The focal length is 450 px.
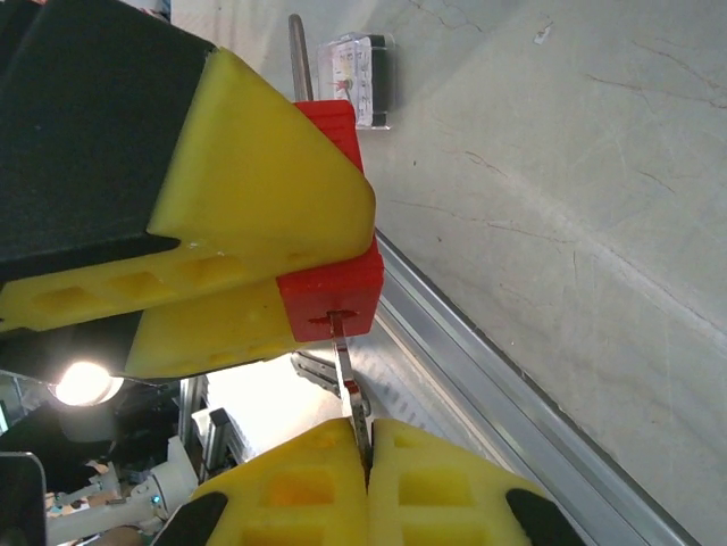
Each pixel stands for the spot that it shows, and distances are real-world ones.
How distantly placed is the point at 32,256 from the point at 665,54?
232 mm

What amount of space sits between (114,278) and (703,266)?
0.734 ft

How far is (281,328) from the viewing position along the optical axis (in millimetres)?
116

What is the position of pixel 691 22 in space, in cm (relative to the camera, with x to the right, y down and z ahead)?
(13.3, -10.1, 17.7)

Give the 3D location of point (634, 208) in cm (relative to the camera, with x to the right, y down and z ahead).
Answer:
(12.9, -3.1, 20.7)

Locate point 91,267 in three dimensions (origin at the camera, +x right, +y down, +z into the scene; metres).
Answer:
(-0.038, -0.001, 0.063)

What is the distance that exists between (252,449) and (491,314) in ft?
1.79

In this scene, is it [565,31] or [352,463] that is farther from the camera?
[565,31]

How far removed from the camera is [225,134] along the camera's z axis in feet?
0.22

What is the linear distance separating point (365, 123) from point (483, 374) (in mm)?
187

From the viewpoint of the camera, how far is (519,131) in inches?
9.54

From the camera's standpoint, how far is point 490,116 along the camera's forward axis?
25.4 cm

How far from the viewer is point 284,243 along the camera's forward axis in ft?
0.24

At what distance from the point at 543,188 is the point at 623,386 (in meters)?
0.11

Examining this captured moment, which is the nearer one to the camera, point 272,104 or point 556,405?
point 272,104

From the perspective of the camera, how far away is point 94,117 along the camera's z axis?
65mm

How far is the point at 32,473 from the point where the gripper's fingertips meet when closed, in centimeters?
8.2

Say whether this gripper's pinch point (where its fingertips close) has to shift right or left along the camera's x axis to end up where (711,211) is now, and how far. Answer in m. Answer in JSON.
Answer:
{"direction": "right", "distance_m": 0.146}

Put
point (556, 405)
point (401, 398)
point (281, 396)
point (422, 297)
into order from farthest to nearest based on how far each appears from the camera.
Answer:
point (281, 396)
point (401, 398)
point (422, 297)
point (556, 405)

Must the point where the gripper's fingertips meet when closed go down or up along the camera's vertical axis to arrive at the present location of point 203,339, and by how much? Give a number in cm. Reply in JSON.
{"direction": "up", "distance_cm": 1.8}

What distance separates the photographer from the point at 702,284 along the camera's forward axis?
0.633ft

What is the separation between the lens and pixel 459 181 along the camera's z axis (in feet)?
0.92

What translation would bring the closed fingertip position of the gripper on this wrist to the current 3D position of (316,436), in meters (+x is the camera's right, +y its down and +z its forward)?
(-0.009, -0.006, -0.012)

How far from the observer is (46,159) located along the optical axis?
62 millimetres

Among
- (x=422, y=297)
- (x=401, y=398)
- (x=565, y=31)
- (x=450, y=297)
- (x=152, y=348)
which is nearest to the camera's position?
(x=152, y=348)

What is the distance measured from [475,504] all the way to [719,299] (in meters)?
0.19

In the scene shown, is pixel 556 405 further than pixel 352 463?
Yes
